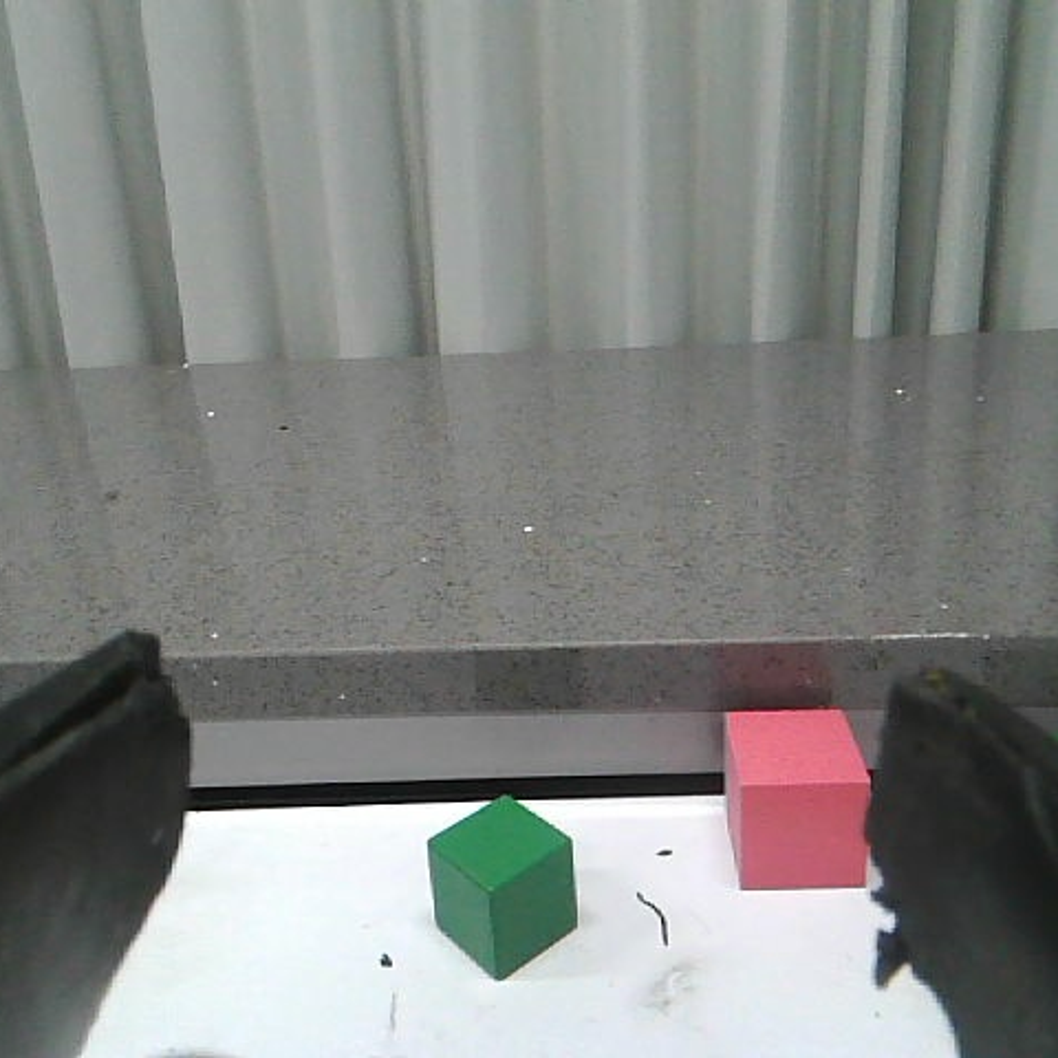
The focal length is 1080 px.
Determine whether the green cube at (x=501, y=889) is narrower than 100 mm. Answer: Yes.
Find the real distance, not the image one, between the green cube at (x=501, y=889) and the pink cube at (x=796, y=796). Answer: Approx. 142 mm.
